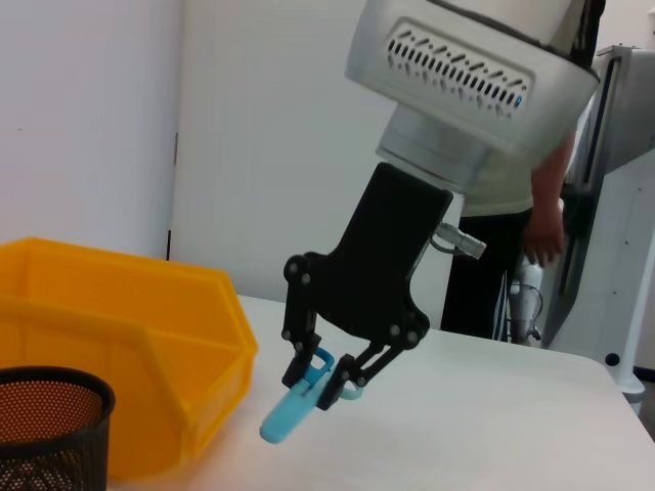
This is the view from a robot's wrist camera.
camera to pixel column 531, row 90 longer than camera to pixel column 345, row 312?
No
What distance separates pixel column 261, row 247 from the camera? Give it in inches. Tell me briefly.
Pixel column 261, row 247 lies at roughly 34.4 inches from the camera.
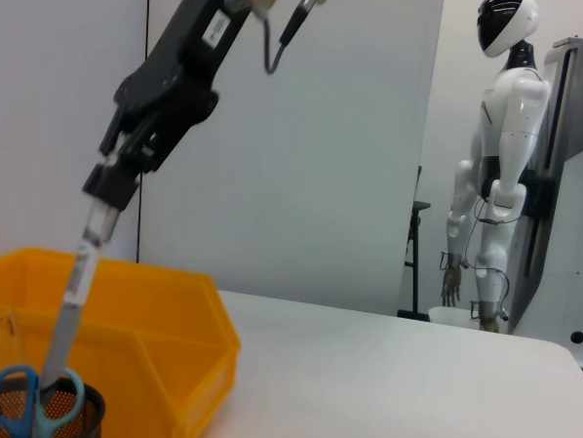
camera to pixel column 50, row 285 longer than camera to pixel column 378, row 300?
No
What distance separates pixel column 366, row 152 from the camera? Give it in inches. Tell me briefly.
Pixel column 366, row 152 lies at roughly 32.2 inches from the camera.
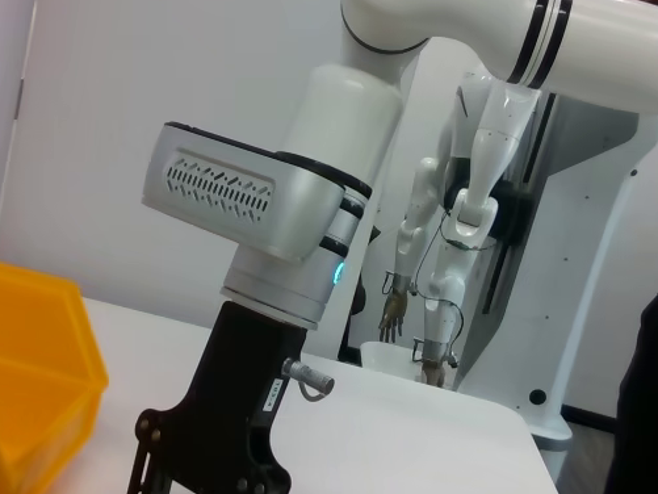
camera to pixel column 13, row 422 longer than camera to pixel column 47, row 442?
Yes
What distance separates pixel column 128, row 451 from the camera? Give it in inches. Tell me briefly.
Pixel column 128, row 451 lies at roughly 22.5 inches from the camera.
